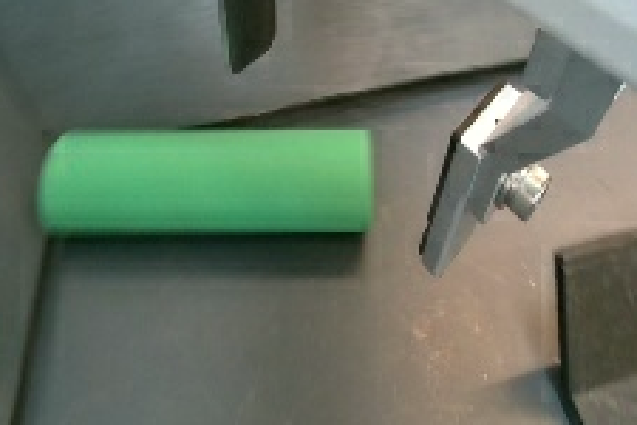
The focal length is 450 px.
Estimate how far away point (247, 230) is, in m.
0.203
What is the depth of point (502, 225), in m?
0.214
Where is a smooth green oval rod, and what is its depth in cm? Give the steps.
Location: (168, 182)
Opposite edges: (41, 182), (372, 182)
Apparent size = 372 − 41 = 331 px
True size ≈ 15.0 cm
Depth = focal length × true size ÷ apparent size = 450 × 15.0 ÷ 331 = 20.4 cm
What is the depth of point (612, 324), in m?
0.162
